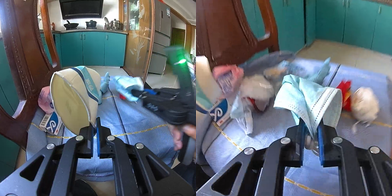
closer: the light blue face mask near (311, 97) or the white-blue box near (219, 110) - the light blue face mask
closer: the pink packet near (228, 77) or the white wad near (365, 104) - the white wad
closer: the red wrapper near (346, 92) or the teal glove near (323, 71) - the red wrapper
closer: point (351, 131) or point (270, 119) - point (351, 131)
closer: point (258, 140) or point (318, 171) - point (318, 171)
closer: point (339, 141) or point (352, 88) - point (339, 141)
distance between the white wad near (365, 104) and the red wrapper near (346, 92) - 0.04 meters
